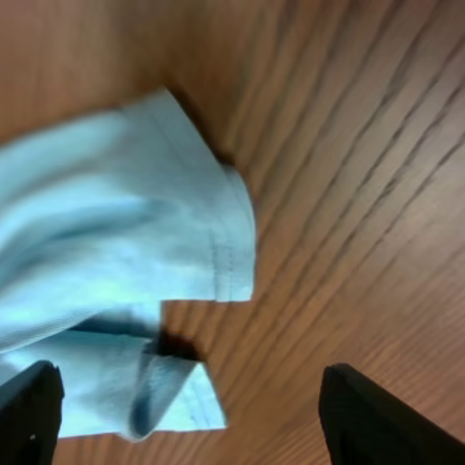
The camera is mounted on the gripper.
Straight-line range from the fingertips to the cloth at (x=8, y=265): 115 millimeters.
